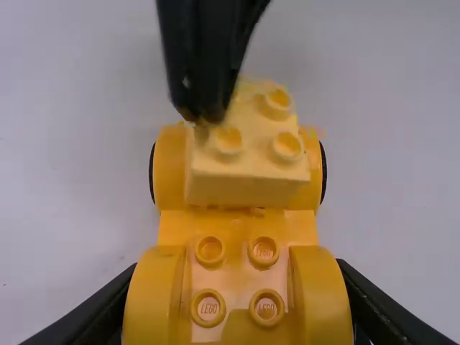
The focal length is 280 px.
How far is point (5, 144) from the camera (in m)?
0.13
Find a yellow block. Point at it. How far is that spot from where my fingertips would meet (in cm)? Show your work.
Where the fingertips would meet: pixel (237, 277), depth ≈ 9.5 cm
Yellow block: pixel (251, 187), depth ≈ 7.8 cm
Ahead = object depth − fingertip depth = 7.8 − 9.5 = -1.7 cm
Right of the fingertips ≈ 0.4 cm
Down from the fingertips ≈ -3.1 cm
Total distance = √(ahead² + right² + down²) = √((-1.7)² + 0.4² + (-3.1)²) = 3.6 cm
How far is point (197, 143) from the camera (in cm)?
7.5
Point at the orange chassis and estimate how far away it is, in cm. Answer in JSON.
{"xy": [238, 218], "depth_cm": 9.2}
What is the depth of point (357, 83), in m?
0.15
